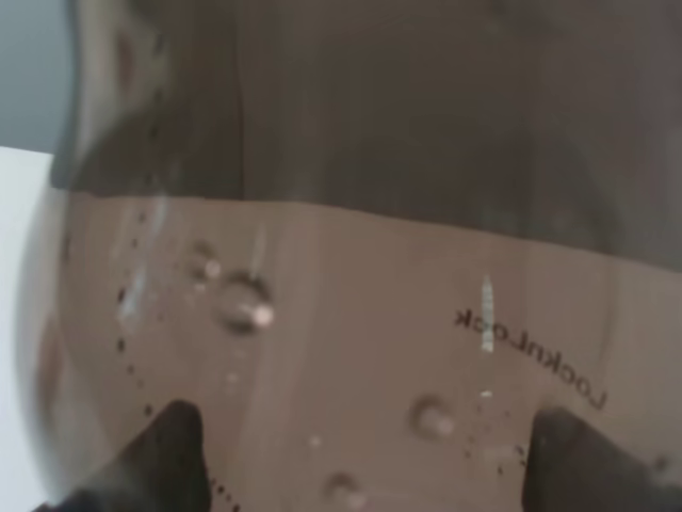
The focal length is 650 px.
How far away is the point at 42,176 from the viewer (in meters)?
0.355

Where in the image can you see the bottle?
(352, 268)
